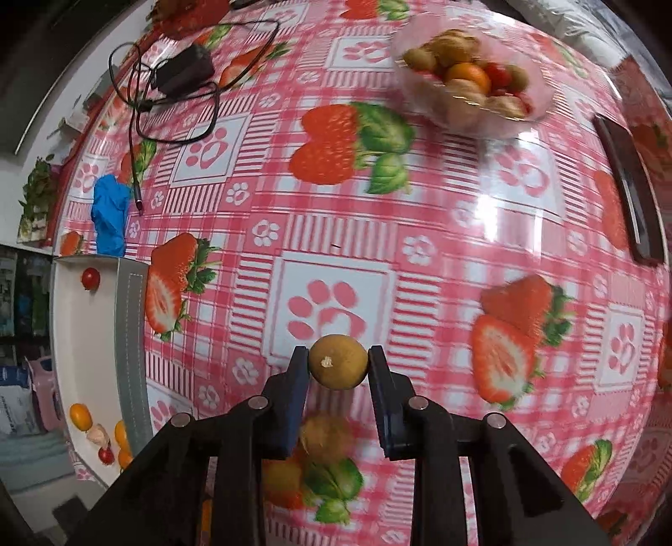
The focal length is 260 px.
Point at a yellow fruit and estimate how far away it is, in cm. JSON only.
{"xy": [337, 359], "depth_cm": 10.8}
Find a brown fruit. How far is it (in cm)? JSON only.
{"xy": [325, 434], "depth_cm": 15.4}
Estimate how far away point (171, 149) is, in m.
0.20
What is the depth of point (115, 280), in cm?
16.0
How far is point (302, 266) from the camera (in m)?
0.17
